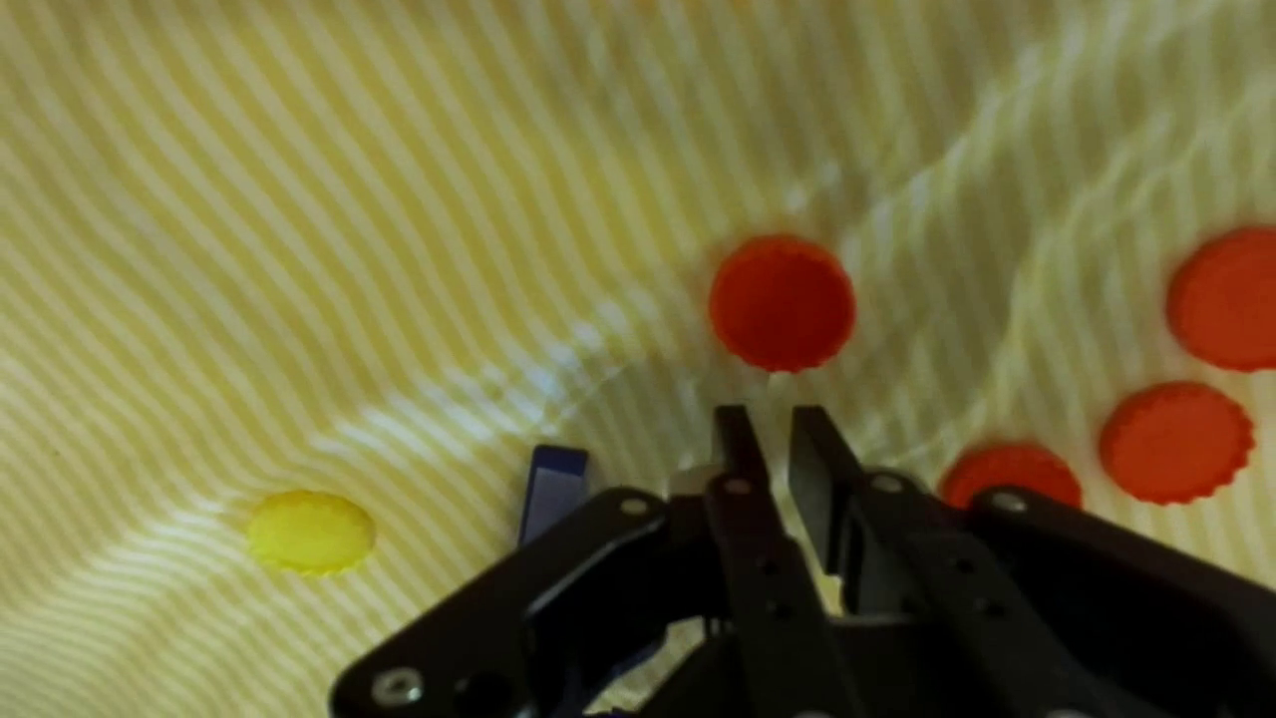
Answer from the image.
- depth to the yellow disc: 20.1cm
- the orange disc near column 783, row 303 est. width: 3.2cm
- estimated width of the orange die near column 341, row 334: No orange die visible
